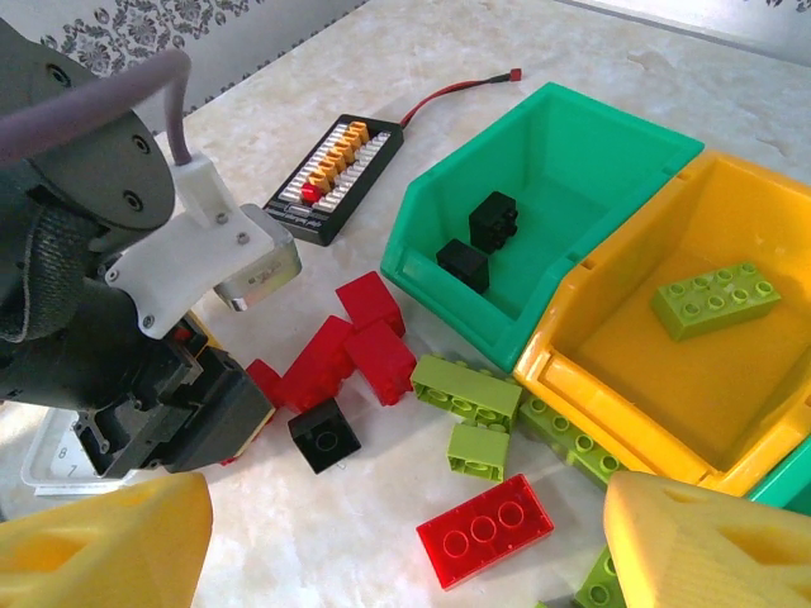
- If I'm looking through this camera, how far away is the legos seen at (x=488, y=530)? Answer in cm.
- 25.7 centimeters
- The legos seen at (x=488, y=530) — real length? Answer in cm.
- 6.4 centimeters
